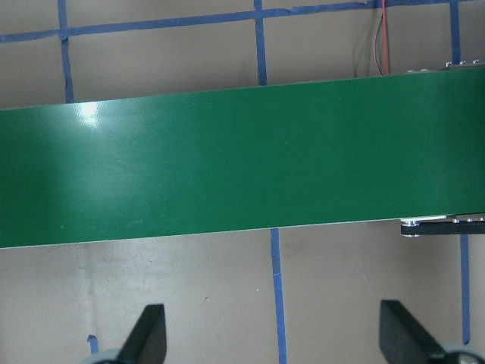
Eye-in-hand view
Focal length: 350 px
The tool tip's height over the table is 285 millimeters.
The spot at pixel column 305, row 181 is 73 millimeters above the table.
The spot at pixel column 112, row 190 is 72 millimeters above the table.
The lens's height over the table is 441 millimeters.
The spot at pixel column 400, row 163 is 72 millimeters above the table.
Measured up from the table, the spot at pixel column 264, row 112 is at 72 millimeters.
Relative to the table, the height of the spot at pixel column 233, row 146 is 71 millimeters.
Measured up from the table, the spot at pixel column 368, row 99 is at 73 millimeters.
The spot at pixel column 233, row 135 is 71 millimeters above the table.
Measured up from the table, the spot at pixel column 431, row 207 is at 73 millimeters.
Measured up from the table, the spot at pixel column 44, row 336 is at 0 millimeters.
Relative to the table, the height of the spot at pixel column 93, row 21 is 0 millimeters.
